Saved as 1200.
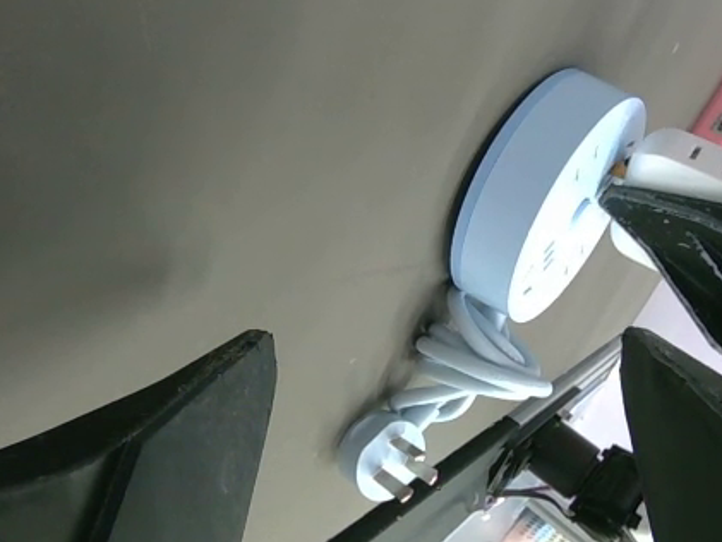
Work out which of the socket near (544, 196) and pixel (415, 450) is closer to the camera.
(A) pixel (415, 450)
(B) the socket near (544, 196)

B

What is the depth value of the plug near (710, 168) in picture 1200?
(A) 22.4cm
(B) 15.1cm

A

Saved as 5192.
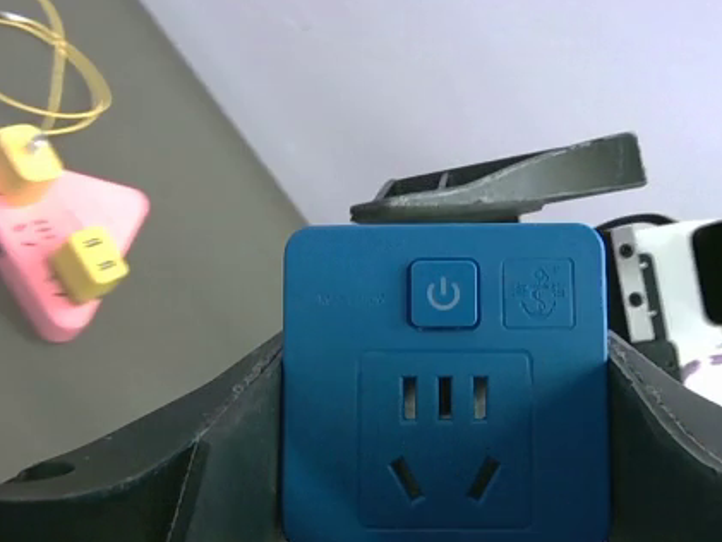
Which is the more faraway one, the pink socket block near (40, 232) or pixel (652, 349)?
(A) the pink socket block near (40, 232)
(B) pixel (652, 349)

A

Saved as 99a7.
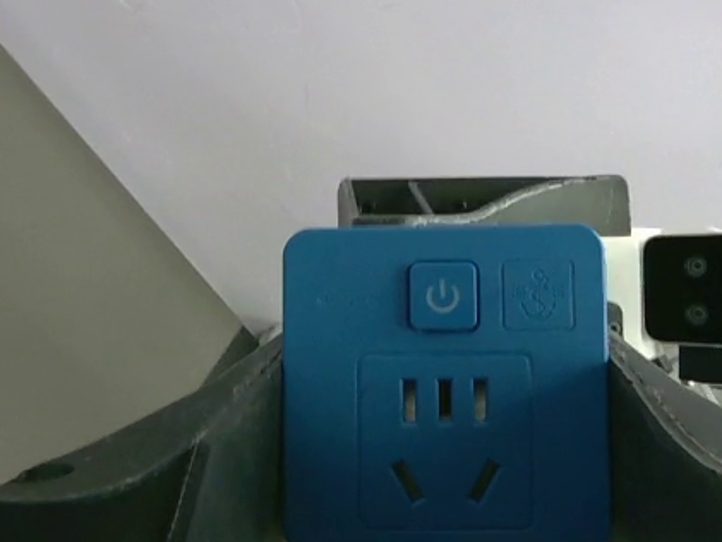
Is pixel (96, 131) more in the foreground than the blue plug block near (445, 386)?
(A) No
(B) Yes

A

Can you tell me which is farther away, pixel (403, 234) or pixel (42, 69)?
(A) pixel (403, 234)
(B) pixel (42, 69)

B

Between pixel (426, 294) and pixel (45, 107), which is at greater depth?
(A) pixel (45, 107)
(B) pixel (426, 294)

A

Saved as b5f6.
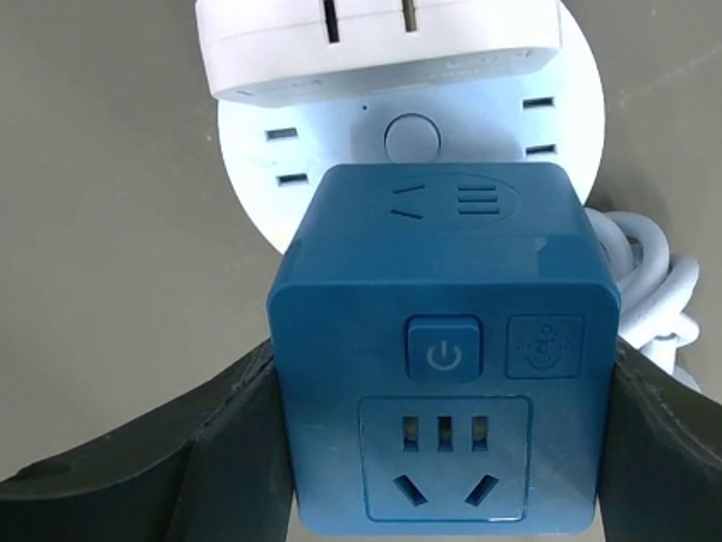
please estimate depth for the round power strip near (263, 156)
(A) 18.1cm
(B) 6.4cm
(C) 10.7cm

A

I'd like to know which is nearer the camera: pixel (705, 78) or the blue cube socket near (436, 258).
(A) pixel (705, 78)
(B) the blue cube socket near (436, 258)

B

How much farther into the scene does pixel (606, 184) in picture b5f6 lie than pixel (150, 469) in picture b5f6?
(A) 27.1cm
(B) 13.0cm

B

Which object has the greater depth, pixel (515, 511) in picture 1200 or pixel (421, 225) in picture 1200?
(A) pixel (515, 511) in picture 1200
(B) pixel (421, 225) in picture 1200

A

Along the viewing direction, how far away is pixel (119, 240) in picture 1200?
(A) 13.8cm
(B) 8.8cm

A

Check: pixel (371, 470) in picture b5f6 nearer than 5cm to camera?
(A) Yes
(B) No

B

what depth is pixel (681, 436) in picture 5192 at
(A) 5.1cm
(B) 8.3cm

B

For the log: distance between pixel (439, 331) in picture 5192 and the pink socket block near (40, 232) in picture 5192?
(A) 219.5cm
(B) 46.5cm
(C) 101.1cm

B

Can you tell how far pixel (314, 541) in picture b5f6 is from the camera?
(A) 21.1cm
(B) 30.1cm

B

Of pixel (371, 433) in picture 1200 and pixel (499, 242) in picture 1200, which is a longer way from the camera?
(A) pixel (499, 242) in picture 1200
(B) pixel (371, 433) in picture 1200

B

